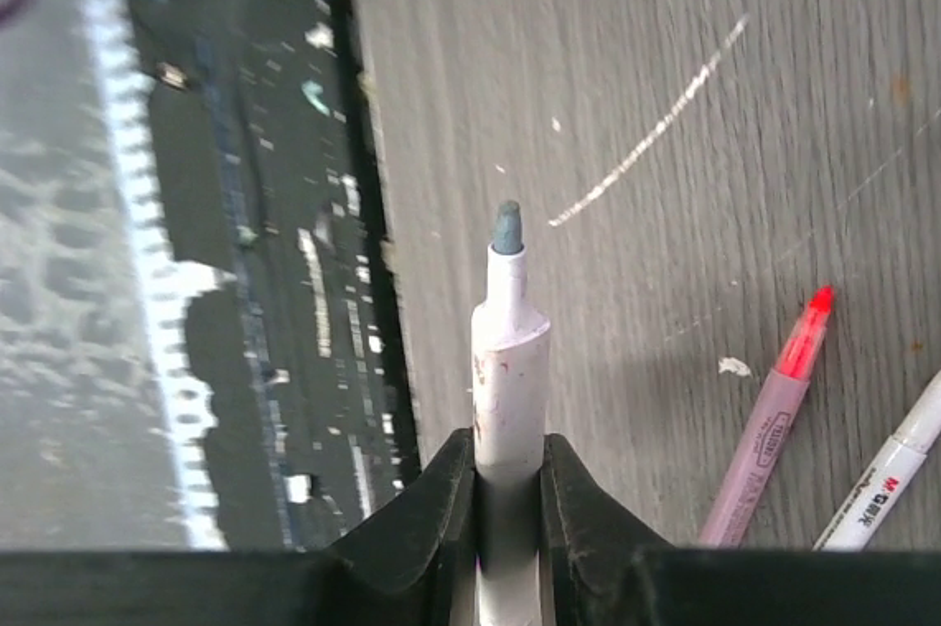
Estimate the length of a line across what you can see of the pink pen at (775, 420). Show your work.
Physical span ≈ 1.1 cm
Edge pixels: (754, 411), (790, 426)
Span in pixels = √((790 − 754)² + (426 − 411)²) = 39 px
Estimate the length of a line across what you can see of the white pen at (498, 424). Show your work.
Physical span ≈ 1.3 cm
Edge pixels: (473, 424), (544, 424)
Span in pixels = 544 − 473 = 71 px
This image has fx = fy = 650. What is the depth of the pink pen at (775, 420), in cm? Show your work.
Depth = focal length × physical span / span in pixels = 650 × 1.1 / 39 = 18.3 cm
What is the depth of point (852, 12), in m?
0.165
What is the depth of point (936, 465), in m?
0.173
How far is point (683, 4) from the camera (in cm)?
18.2
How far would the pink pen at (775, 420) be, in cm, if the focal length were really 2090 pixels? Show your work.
Depth = focal length × physical span / span in pixels = 2090 × 1.1 / 39 = 58.9 cm
